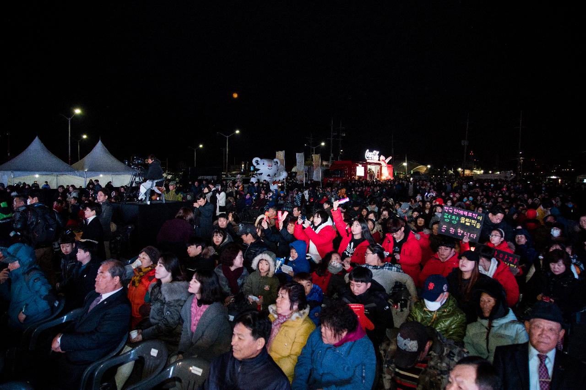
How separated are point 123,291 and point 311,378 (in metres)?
2.15

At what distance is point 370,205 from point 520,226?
480 centimetres

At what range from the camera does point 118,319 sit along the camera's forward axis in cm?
327

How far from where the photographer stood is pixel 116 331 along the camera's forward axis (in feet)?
10.6

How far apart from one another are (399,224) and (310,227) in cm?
185

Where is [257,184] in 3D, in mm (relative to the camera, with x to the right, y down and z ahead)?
(-2332, -654, 21078)

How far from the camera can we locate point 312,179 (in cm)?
3434

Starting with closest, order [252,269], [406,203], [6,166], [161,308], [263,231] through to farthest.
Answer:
[161,308] < [252,269] < [263,231] < [406,203] < [6,166]

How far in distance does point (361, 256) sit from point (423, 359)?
3003 millimetres

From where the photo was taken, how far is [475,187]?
24656mm

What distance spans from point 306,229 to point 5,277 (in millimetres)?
4785

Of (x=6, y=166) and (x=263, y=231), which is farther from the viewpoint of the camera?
(x=6, y=166)

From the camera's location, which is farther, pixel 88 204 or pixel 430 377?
pixel 88 204

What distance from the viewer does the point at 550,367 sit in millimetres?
2289

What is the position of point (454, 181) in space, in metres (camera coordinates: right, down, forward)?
(16.58, -1.41, 33.38)

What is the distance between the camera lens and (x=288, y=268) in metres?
5.38

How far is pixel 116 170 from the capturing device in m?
22.5

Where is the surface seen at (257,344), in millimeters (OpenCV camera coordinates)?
(-272, 1145, 2492)

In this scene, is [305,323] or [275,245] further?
[275,245]

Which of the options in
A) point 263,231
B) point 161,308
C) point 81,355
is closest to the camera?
point 81,355

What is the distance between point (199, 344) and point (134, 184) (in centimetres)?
1750

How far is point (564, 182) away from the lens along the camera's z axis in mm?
41781

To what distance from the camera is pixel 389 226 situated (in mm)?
6039
